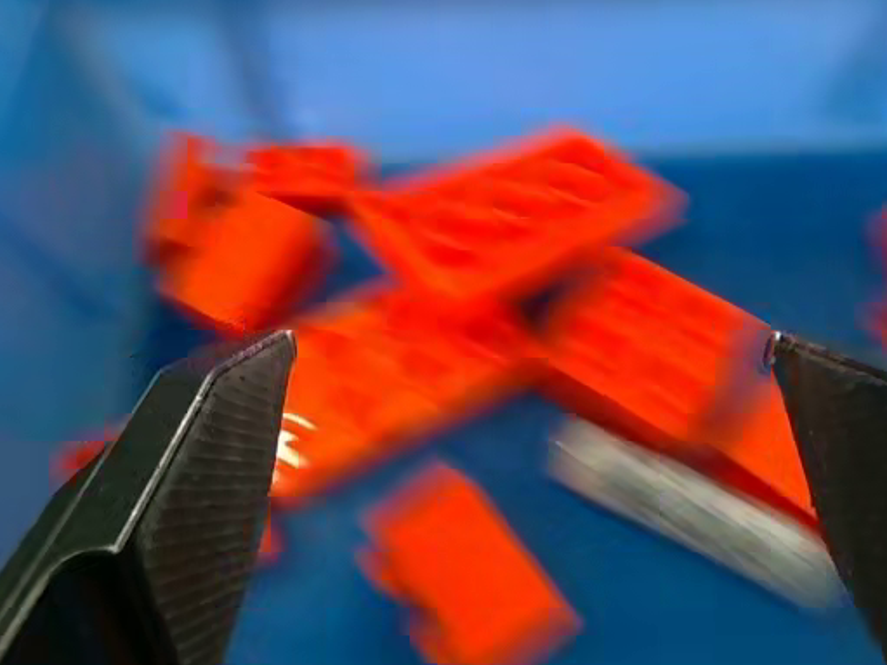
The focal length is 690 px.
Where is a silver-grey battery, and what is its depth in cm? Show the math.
Position in the image: (636, 483)
Endpoints: (683, 543), (714, 481)
Apparent size = √((714 - 683)² + (543 - 481)²) = 69 px
True size ≈ 1.4 cm
Depth = focal length × true size / apparent size = 690 × 1.4 / 69 = 14.0 cm
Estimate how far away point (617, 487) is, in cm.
14.2
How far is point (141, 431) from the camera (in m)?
0.067
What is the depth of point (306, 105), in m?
0.184
